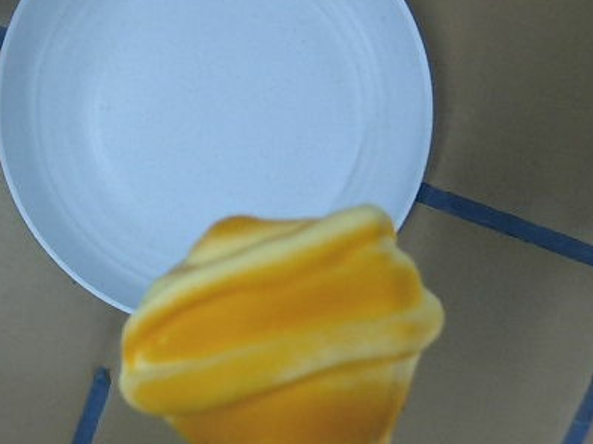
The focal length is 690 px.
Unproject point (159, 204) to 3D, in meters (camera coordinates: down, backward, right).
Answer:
(-0.009, -0.340, -0.068)

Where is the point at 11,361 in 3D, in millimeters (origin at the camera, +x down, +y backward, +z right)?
(73, -349, -149)

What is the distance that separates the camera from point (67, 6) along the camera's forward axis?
309mm

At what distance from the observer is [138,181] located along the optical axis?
337 mm

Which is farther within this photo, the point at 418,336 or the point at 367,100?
the point at 367,100

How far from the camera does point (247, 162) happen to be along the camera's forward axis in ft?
1.122

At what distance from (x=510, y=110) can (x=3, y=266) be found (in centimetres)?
26.6

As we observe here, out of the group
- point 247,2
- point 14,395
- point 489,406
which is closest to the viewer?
point 247,2

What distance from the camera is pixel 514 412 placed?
378 millimetres

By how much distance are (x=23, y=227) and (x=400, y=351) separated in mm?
270

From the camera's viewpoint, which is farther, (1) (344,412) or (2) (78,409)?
(2) (78,409)

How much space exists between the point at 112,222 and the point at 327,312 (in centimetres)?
23.8

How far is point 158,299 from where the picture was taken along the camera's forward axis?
0.398 feet

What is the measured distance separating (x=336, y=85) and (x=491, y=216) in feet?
0.337

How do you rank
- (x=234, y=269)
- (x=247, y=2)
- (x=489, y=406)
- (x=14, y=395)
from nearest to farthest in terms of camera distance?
1. (x=234, y=269)
2. (x=247, y=2)
3. (x=14, y=395)
4. (x=489, y=406)

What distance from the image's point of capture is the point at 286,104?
34.0 cm

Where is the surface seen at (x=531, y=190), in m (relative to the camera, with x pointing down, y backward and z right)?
(-0.016, -0.359, 0.117)

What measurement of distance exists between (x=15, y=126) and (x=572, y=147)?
0.270 metres

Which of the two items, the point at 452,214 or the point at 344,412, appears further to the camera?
the point at 452,214

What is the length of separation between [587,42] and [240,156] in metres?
0.177

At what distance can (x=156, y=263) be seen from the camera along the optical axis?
0.340 meters

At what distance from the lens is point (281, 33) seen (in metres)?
0.334

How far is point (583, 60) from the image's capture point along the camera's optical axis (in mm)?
351
